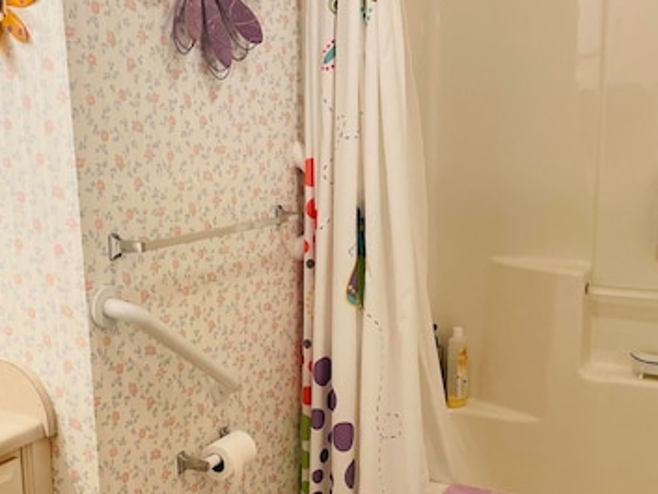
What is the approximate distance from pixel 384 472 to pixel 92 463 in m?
0.79

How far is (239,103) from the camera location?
74.2 inches

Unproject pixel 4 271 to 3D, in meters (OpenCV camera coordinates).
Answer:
(-0.62, 0.05, 1.58)

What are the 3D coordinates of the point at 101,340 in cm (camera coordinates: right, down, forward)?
(-42, 17, 153)

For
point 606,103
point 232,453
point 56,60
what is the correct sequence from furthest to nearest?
point 606,103 → point 232,453 → point 56,60

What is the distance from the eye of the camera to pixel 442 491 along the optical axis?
2.10 meters

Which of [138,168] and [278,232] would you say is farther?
[278,232]

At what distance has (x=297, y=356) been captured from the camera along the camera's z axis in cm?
217

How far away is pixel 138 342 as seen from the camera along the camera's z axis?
1623 mm

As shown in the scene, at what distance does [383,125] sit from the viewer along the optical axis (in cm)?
199

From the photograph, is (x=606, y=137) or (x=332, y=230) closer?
(x=332, y=230)

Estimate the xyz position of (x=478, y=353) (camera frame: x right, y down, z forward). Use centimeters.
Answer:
(48, 35, 279)

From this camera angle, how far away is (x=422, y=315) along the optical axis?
209 centimetres

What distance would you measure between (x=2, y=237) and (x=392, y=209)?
0.88 meters

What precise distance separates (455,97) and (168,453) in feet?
5.14

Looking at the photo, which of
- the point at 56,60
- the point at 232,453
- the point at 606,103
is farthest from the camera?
the point at 606,103

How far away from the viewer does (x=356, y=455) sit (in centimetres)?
207

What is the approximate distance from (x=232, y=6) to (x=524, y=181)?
1.26m

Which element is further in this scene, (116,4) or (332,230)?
(332,230)

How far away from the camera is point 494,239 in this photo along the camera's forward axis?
2.76 m

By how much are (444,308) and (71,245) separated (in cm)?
161

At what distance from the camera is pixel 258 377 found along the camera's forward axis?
2.02 meters

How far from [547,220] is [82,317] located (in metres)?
1.64
